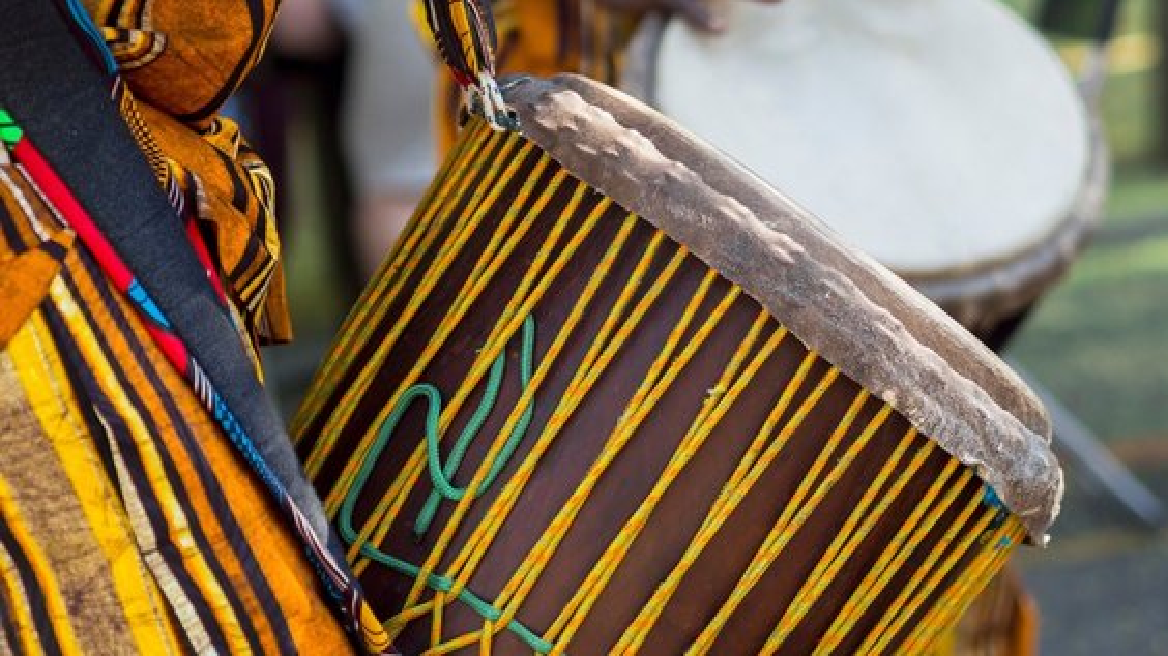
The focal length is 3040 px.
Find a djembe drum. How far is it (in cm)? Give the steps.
Location: (895, 123)
Endpoints: (651, 19), (1090, 230)
Span in pixels = √((1090 − 651)² + (230 − 19)²) = 487 px
True span ≈ 31.7 cm
Depth = focal length × true span / span in pixels = 3040 × 31.7 / 487 = 197.9 cm
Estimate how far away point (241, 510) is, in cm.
135.7
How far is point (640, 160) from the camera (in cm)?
144.5
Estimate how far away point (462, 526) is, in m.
1.443
